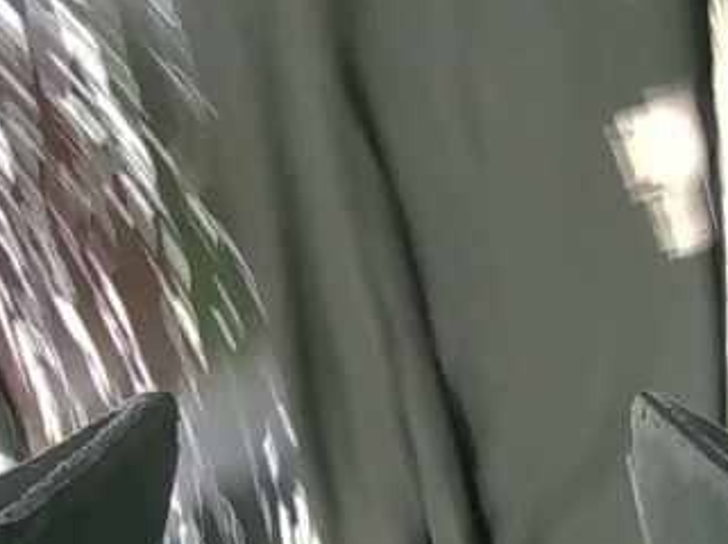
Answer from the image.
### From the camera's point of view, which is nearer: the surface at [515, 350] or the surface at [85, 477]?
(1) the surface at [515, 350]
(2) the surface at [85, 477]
(2)

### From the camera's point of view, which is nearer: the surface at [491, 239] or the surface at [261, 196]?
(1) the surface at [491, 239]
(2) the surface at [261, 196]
(1)

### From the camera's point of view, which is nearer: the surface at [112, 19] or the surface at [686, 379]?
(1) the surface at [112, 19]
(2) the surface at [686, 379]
(2)

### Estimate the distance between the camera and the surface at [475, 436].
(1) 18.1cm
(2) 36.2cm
(2)

